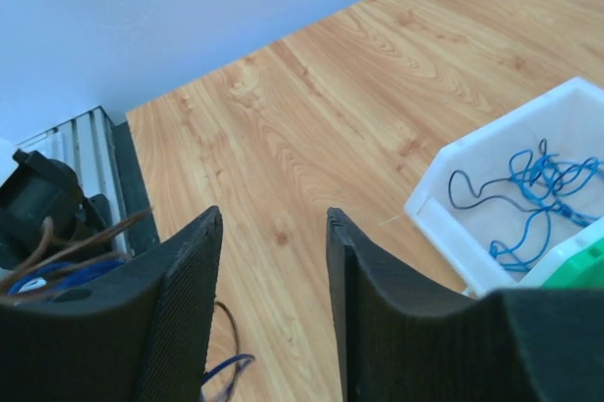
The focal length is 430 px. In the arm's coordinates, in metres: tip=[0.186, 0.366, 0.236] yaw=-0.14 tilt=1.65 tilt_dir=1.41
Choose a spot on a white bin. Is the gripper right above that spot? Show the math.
White bin: at (590, 125)
Going straight down, the gripper lands: below the picture
Gap right in the picture ≈ 0.227 m
Gap up in the picture ≈ 0.181 m
Picture right, in the arm's axes = (cos(yaw), sin(yaw)) = (cos(-0.14), sin(-0.14)) = (0.990, -0.140)
Picture up, in the arm's axes = (-sin(yaw), cos(yaw)) = (0.140, 0.990)
Move = gap right * picture right + gap up * picture up = 0.227 * (0.990, -0.140) + 0.181 * (0.140, 0.990) = (0.250, 0.147) m
New position = tip + move = (0.186, 0.366) + (0.250, 0.147) = (0.436, 0.513) m
Length of the move = sqrt(0.250^2 + 0.147^2) = 0.290 m
Lined up (within 0.02 m)? 0.290 >= 0.02, so no
